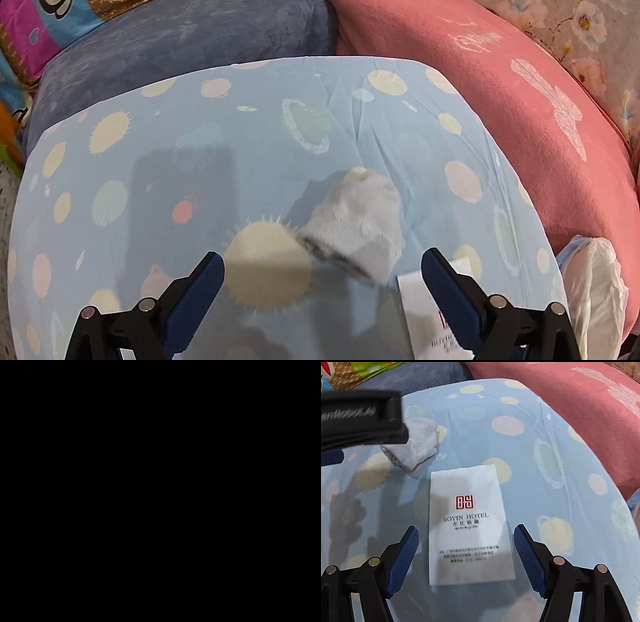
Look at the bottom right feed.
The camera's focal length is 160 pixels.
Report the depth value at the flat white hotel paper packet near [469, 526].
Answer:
Approx. 14.1 cm
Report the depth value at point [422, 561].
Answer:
Approx. 12.6 cm
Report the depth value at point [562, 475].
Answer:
Approx. 16.6 cm
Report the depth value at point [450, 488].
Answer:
Approx. 16.2 cm
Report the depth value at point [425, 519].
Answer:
Approx. 14.6 cm
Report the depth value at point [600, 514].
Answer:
Approx. 13.9 cm
